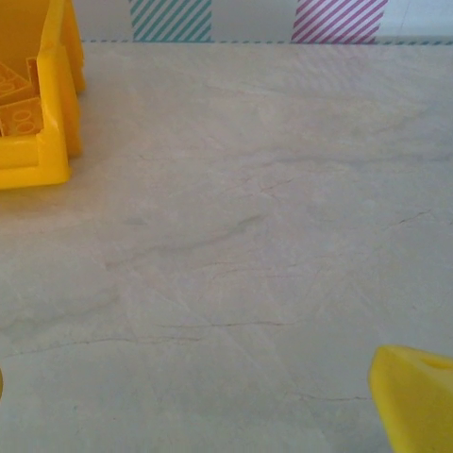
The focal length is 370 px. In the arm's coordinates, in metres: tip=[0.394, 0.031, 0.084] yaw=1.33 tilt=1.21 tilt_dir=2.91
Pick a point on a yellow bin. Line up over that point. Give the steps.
Yellow bin: pixel (56, 85)
Where the gripper would land: (188, 442)
Gap right in the image: about -0.069 m
Gap up in the image: about 0.159 m
Image right, in the arm's axes = (cos(yaw), sin(yaw)) = (cos(1.33), sin(1.33)) = (0.238, 0.971)
Image up, in the arm's axes = (-sin(yaw), cos(yaw)) = (-0.971, 0.238)
Move = gap right * image right + gap up * image up = -0.069 * (0.238, 0.971) + 0.159 * (-0.971, 0.238) = (-0.171, -0.029) m
Goal = tip + move = (0.394, 0.031) + (-0.171, -0.029) = (0.223, 0.002) m
Length of the move = sqrt((-0.171)^2 + (-0.029)^2) = 0.173 m
Lined up before moving (within 0.02 m)? 0.173 >= 0.02, so no
